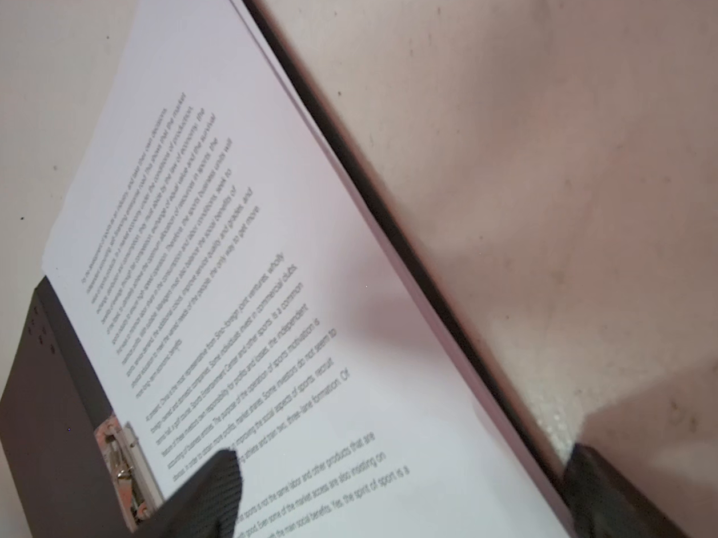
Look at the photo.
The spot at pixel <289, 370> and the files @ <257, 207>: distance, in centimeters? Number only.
5.9
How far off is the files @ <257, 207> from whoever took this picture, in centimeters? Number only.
15.0
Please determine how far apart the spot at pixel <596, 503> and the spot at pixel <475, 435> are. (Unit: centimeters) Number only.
3.5
